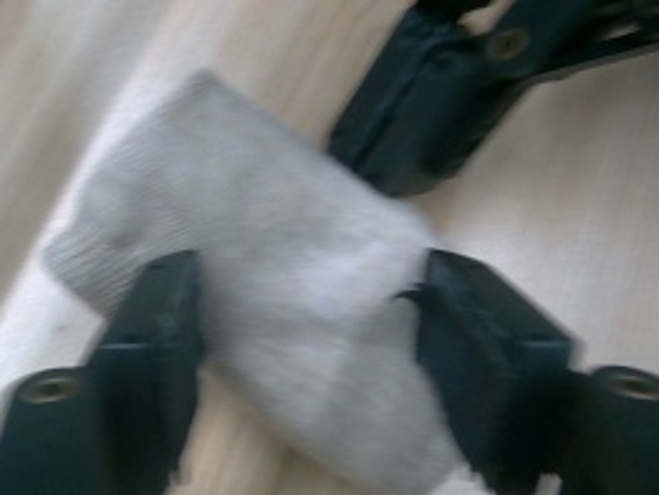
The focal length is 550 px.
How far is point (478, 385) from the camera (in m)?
0.077
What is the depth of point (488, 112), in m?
0.104
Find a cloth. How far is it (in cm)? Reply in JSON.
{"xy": [210, 183], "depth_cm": 9.8}
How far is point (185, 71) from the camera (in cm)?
15.0
